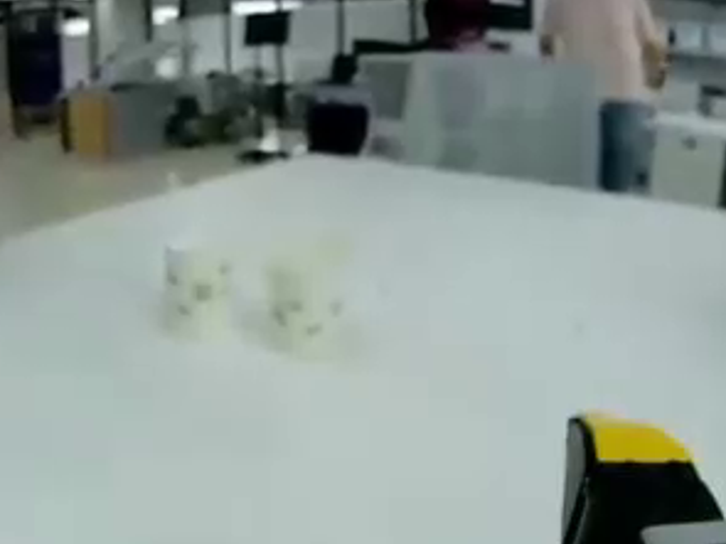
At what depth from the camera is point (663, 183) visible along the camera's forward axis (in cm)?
235.3

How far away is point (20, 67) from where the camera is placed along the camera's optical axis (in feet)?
15.072

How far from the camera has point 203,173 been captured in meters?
4.288

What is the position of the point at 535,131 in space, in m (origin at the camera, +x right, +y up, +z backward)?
(0.364, 0.273, -1.012)

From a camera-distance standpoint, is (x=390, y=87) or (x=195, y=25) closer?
(x=390, y=87)

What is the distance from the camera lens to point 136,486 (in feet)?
0.877

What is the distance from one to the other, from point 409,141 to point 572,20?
4.566 feet

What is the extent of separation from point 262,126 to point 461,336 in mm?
5457

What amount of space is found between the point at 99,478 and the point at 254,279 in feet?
1.030

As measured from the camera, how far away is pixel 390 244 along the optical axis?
2.190ft

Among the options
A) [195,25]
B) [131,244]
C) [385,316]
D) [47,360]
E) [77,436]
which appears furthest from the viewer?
[195,25]

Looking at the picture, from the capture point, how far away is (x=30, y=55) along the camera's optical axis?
4595 mm

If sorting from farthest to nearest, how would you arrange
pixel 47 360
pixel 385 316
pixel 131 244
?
pixel 131 244 > pixel 385 316 > pixel 47 360

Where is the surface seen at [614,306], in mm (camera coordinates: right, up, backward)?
(266, -44, -506)

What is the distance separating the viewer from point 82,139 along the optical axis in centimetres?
484.7

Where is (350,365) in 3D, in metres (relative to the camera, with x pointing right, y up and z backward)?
(-0.008, -0.074, -0.412)

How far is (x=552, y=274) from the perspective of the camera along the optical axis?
0.589 metres

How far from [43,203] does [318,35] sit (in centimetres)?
369.3

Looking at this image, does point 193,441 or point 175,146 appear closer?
point 193,441

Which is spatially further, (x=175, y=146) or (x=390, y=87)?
(x=175, y=146)

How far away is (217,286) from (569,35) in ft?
7.003

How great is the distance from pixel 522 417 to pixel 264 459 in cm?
17.8

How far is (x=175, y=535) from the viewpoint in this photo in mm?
240
